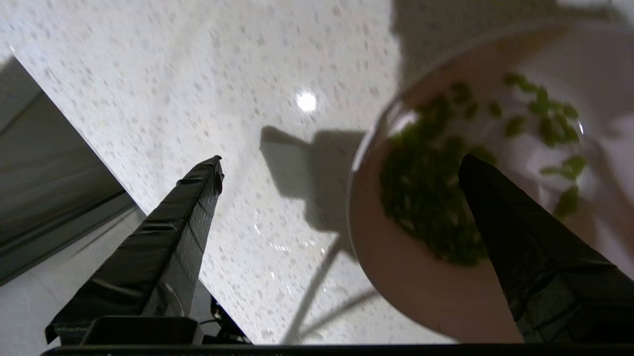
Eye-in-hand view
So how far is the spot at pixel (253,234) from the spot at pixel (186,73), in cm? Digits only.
9.2
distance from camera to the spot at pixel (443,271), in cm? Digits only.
16.1
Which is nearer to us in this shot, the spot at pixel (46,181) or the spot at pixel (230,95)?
spot at pixel (230,95)
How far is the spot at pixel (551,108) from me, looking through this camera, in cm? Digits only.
13.3
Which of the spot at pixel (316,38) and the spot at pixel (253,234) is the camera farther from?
spot at pixel (253,234)
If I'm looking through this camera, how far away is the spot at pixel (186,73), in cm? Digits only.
16.0
